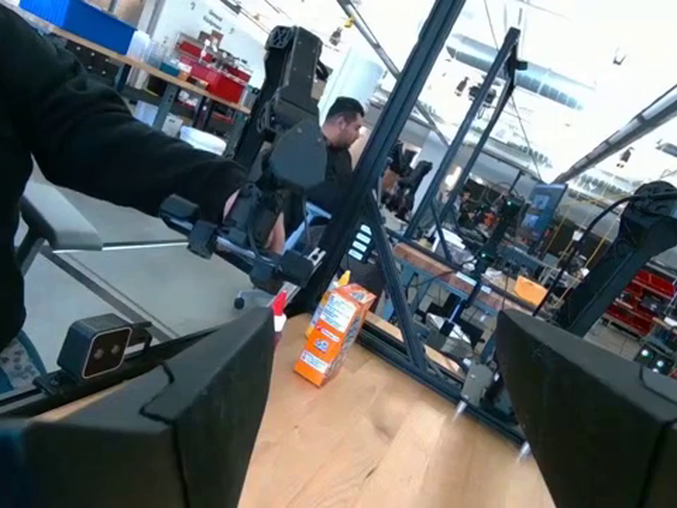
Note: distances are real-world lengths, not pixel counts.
The estimated distance from pixel x=267, y=446 to pixel x=411, y=249 is 1719 millimeters.
Measured from the camera, pixel x=164, y=251 is 3068 millimeters away.
The z-distance from the camera to pixel x=419, y=455 is 537 millimeters.
From where the picture was taken, pixel x=195, y=299 is about 2612 millimeters away.
The vector from pixel x=220, y=353 to pixel x=419, y=455 has a length of 519 millimeters.
Checking pixel x=220, y=353 against pixel x=267, y=446, the farther from the camera turns out to be pixel x=267, y=446.
